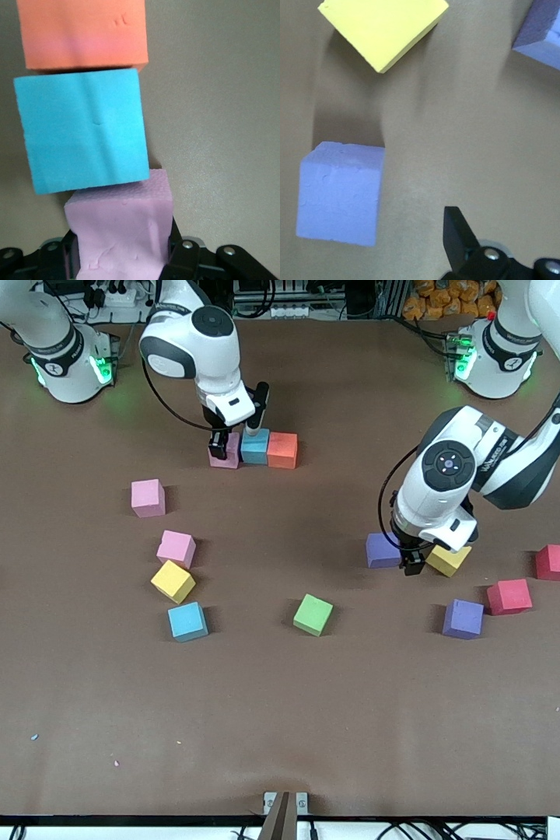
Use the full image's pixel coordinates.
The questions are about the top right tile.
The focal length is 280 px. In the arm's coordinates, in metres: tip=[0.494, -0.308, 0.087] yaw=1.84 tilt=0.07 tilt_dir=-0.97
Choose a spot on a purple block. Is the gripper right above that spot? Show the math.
Purple block: at (342, 193)
Spot straight below the gripper: (367, 195)
Error right in the picture: about -0.018 m
Error up in the picture: about 0.002 m
Picture right, in the arm's axes = (cos(yaw), sin(yaw)) = (cos(1.84), sin(1.84)) = (-0.266, 0.964)
Picture up, in the arm's axes = (-sin(yaw), cos(yaw)) = (-0.964, -0.266)
Move = error right * picture right + error up * picture up = -0.018 * (-0.266, 0.964) + 0.002 * (-0.964, -0.266) = (0.003, -0.018) m
Target = tip + move = (0.494, -0.308) + (0.003, -0.018) = (0.497, -0.326) m
Distance to move = sqrt(0.003^2 + (-0.018)^2) = 0.018 m
Lined up (within 0.02 m)? 0.018 < 0.02, so yes
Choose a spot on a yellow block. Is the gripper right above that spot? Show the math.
Yellow block: at (384, 4)
Spot straight below the gripper: (367, 195)
Error right in the picture: about 0.014 m
Error up in the picture: about 0.130 m
Picture right, in the arm's axes = (cos(yaw), sin(yaw)) = (cos(1.84), sin(1.84)) = (-0.266, 0.964)
Picture up, in the arm's axes = (-sin(yaw), cos(yaw)) = (-0.964, -0.266)
Move = error right * picture right + error up * picture up = 0.014 * (-0.266, 0.964) + 0.130 * (-0.964, -0.266) = (-0.129, -0.021) m
Target = tip + move = (0.494, -0.308) + (-0.129, -0.021) = (0.365, -0.329) m
Distance to move = sqrt((-0.129)^2 + (-0.021)^2) = 0.131 m
Lined up (within 0.02 m)? 0.131 >= 0.02, so no
